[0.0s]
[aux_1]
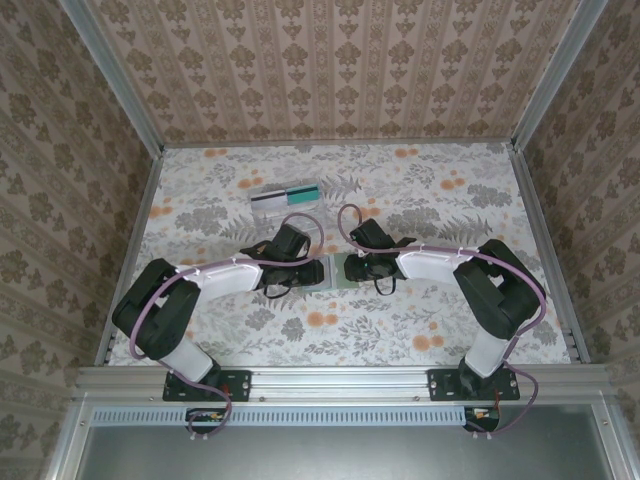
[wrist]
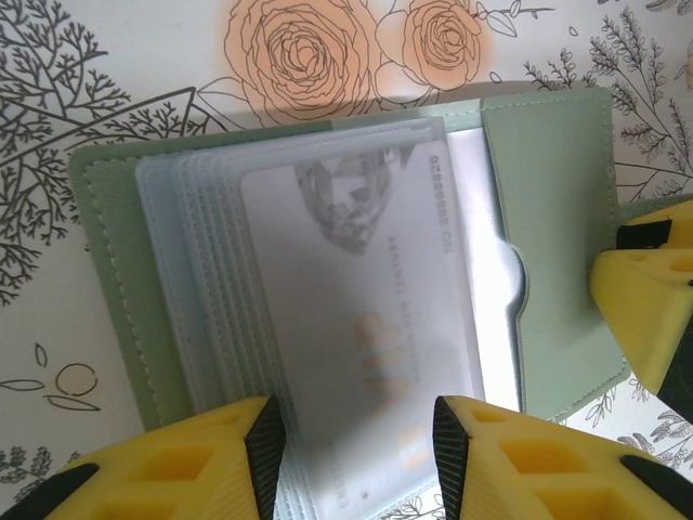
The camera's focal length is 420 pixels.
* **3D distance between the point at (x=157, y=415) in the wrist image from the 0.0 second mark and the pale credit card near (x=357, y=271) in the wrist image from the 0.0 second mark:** 56 millimetres.
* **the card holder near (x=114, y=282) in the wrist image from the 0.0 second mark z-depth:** 90 millimetres.
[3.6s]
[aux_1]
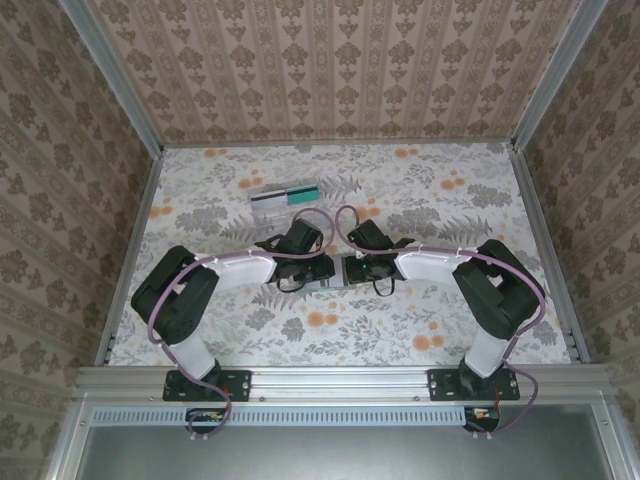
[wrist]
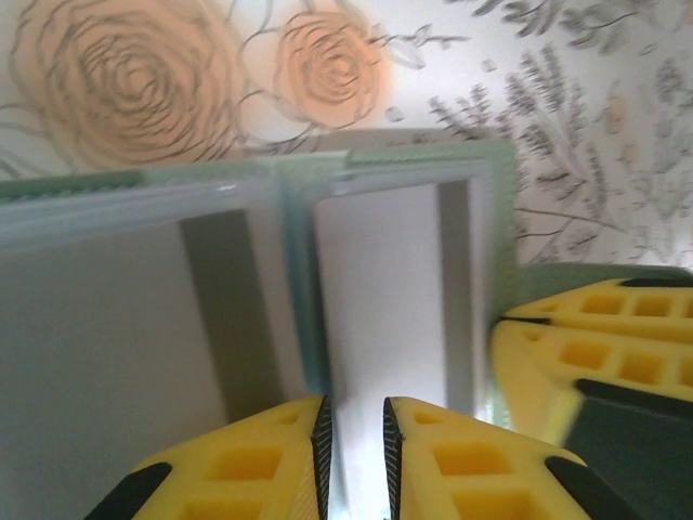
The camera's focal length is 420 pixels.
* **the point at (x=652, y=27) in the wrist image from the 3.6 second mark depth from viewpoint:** 162 millimetres.
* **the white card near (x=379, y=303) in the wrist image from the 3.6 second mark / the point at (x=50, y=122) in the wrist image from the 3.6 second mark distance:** 77 millimetres.
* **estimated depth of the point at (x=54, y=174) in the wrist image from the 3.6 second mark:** 76 millimetres.
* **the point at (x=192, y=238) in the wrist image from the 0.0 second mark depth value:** 90 millimetres.
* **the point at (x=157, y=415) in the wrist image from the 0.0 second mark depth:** 95 millimetres.
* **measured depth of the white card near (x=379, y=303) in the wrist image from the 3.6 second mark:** 105 millimetres.
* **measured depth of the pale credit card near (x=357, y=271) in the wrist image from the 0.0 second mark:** 100 millimetres.
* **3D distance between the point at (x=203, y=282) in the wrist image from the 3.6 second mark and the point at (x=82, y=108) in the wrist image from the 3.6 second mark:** 38 millimetres.
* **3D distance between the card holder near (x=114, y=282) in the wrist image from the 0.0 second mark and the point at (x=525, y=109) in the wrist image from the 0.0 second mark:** 120 millimetres.
